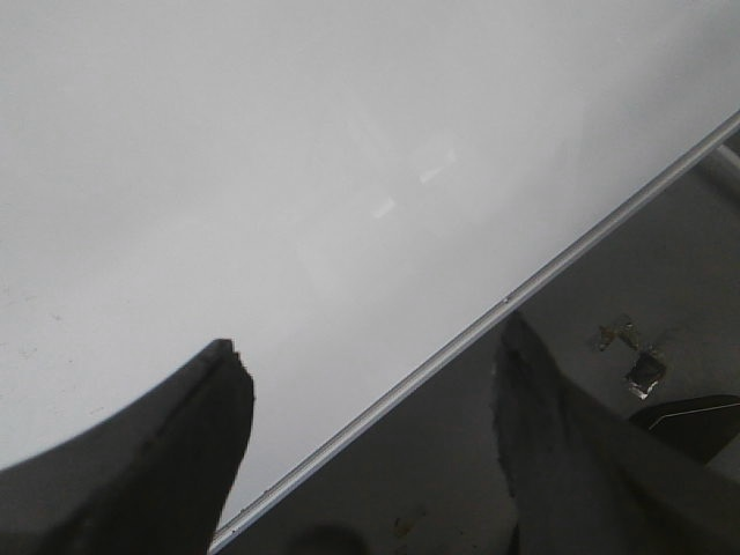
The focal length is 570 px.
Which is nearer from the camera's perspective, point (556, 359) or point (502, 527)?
point (502, 527)

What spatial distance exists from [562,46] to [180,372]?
1.175 feet

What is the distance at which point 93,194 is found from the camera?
0.29 m

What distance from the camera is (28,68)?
255 mm

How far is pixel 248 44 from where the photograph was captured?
0.29 meters

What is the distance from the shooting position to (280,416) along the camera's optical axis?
0.42 m

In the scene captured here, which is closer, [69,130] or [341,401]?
[69,130]

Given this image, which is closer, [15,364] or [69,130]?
[69,130]

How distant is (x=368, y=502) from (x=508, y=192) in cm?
87.1

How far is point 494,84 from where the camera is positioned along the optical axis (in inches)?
14.51

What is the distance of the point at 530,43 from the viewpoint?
366 mm

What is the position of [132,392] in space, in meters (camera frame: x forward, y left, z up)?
(0.350, 0.146, -0.086)

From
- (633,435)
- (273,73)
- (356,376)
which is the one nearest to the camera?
(633,435)

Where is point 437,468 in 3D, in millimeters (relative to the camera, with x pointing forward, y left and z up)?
(1102, -129, -420)

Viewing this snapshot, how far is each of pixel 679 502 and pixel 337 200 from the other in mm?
304

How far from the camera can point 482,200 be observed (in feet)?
1.34

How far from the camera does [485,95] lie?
1.211 feet

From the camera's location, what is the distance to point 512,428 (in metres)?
0.11

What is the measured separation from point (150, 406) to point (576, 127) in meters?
0.39

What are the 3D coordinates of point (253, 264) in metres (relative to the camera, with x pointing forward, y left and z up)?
(0.350, 0.072, -0.008)

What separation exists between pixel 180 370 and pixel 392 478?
1097mm

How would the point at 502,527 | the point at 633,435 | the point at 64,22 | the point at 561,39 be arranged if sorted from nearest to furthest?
the point at 633,435 → the point at 64,22 → the point at 561,39 → the point at 502,527

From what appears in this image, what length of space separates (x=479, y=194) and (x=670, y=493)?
0.35 meters
